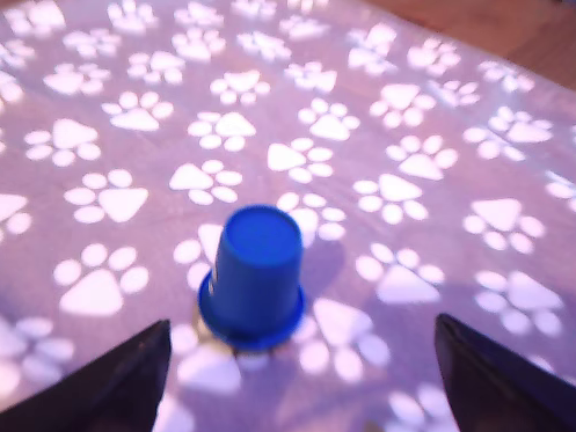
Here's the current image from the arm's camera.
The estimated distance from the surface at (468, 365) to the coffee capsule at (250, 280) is 6.5 cm.
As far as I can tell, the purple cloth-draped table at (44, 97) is 26.2 cm from the camera.
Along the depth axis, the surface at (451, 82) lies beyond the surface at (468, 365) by 20.4 cm.
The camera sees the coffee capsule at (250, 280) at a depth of 15.3 cm.
